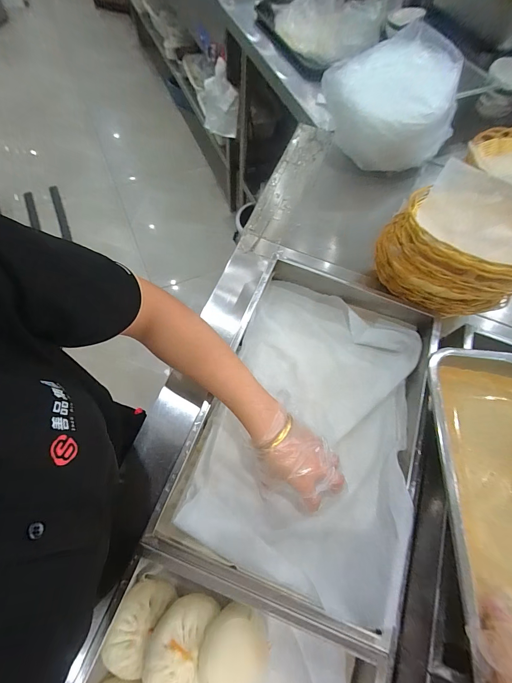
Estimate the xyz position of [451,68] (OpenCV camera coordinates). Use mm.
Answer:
(369, -516, 577)

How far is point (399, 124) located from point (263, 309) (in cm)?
46.2

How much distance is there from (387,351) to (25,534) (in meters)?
0.517

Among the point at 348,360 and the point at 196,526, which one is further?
the point at 348,360

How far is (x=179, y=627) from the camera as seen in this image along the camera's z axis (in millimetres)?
340

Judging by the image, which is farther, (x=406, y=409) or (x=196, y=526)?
(x=406, y=409)

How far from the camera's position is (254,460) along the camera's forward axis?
1.475 ft

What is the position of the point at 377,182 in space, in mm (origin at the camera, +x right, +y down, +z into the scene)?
(272, -354, 682)

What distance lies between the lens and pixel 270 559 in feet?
1.339

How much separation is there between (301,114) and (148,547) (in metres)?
0.977

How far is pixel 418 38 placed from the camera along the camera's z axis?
23.03 inches

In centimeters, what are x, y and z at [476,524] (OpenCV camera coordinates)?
(27.2, 22.4, 37.5)

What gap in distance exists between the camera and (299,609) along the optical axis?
33.6cm

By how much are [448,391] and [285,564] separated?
32.7cm

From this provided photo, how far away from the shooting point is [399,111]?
594mm

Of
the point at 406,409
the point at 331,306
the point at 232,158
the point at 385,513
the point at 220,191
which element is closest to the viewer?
the point at 385,513

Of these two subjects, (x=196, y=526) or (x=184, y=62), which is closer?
(x=196, y=526)

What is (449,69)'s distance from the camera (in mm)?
578

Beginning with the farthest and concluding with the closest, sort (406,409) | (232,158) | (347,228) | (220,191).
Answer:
(220,191) > (232,158) > (347,228) > (406,409)

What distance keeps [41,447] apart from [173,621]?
29.0 centimetres

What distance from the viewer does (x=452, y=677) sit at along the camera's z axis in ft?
1.050

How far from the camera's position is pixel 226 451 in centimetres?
45.5

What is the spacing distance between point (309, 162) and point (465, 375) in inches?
22.49
